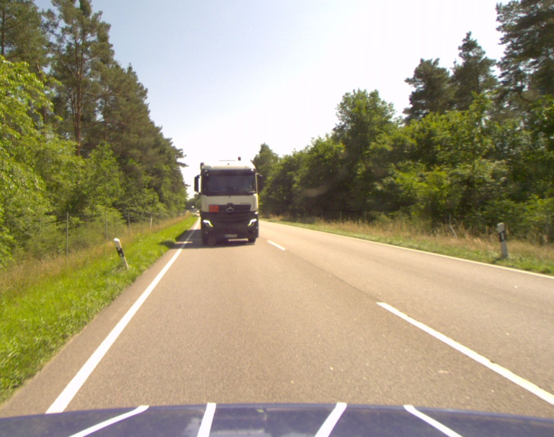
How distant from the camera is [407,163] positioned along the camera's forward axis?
32.2 metres

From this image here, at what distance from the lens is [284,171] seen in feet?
204

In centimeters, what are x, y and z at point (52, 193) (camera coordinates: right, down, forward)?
(-1871, -205, 2927)

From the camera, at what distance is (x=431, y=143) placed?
3509 cm

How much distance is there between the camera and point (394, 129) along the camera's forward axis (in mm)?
39523

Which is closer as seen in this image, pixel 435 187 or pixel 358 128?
pixel 435 187

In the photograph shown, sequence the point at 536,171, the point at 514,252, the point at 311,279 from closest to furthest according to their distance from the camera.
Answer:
the point at 311,279
the point at 514,252
the point at 536,171

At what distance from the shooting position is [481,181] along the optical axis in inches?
1249

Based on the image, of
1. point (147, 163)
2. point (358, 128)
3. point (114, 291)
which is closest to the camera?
point (114, 291)

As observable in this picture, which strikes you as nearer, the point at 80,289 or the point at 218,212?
the point at 80,289

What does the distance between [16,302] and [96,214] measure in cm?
2563

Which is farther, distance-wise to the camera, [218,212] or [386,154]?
[386,154]

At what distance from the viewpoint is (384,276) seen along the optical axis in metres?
9.31

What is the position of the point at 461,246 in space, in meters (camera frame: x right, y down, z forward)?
(6.55, 0.99, 15.49)

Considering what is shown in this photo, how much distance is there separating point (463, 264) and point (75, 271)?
10.6m

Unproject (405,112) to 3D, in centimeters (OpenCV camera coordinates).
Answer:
(1560, -1345, 5189)

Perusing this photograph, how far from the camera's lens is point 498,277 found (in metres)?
9.14

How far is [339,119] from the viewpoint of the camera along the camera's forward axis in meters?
43.5

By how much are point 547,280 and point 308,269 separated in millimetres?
4908

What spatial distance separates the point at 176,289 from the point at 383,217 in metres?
22.8

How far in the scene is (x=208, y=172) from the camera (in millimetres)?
16084

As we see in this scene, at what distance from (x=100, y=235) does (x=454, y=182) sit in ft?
82.5

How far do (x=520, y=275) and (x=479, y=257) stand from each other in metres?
2.49
